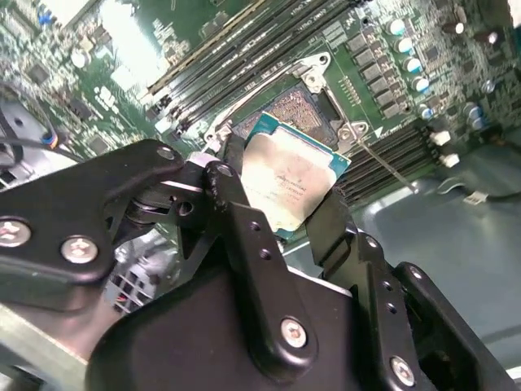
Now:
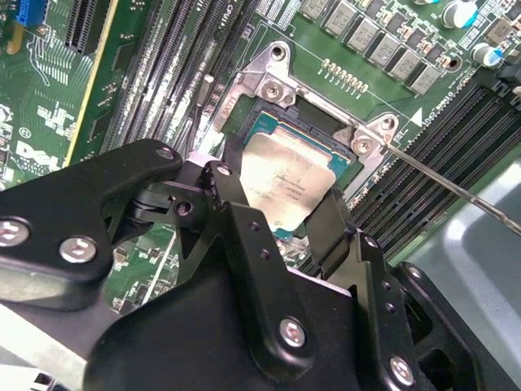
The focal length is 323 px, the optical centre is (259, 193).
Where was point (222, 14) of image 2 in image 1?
[303, 22]
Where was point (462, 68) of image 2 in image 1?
[410, 113]
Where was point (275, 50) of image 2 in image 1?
[322, 57]
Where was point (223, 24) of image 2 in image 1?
[301, 28]
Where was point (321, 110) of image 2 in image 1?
[330, 103]
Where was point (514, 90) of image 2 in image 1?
[430, 135]
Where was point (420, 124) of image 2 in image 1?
[378, 136]
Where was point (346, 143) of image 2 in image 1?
[335, 130]
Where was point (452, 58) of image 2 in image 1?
[407, 105]
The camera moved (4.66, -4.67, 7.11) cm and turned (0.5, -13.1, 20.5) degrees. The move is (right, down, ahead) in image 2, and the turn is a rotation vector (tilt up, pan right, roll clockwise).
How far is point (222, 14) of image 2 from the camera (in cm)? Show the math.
Same point in image 1: (303, 22)
Lens distortion: small
Without the rotation = (303, 22) rotated by (-0.5, 13.1, -20.5) degrees = (314, 1)
Parallax in x = 314 − 222 = 92 px
Pixels from centre = 314 − 259 = 55 px
Depth = (focal length × move right − pixels from centre × move ahead) ÷ parallax = (323 × 4.66 − 55 × 7.11) ÷ 92 = (1505.18 − 391.05) ÷ 92 = 1114.13 ÷ 92 = 12.1 cm
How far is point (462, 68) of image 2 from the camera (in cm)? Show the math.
Same point in image 1: (410, 113)
Lens distortion: small
Without the rotation = (410, 113) rotated by (-0.5, 13.1, -20.5) degrees = (465, 37)
Parallax in y = 37 − 68 = -31 px
Pixels from centre = 37 − 193 = -156 px
Depth = (focal length × move down − pixels from centre × move ahead) ÷ parallax = (323 × (-4.67) − (-156) × 7.11) ÷ (-31) = (-1508.41 − (-1109.16)) ÷ (-31) = -399.25 ÷ (-31) = 12.9 cm
